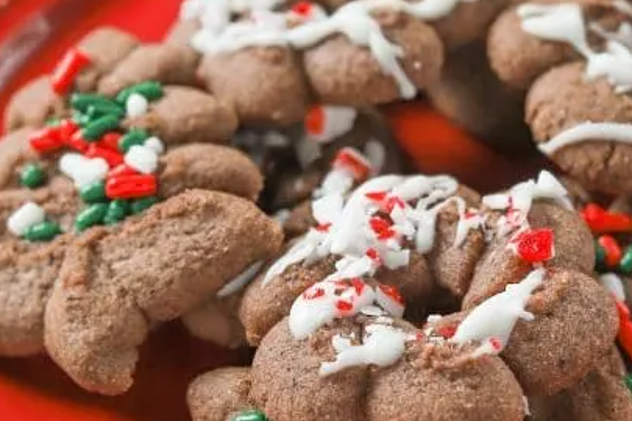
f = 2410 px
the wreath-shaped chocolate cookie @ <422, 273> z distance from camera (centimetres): 28.2
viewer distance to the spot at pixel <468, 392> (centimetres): 26.4
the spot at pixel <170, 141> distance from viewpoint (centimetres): 29.8
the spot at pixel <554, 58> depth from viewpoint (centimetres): 30.6
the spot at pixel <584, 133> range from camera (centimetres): 29.6
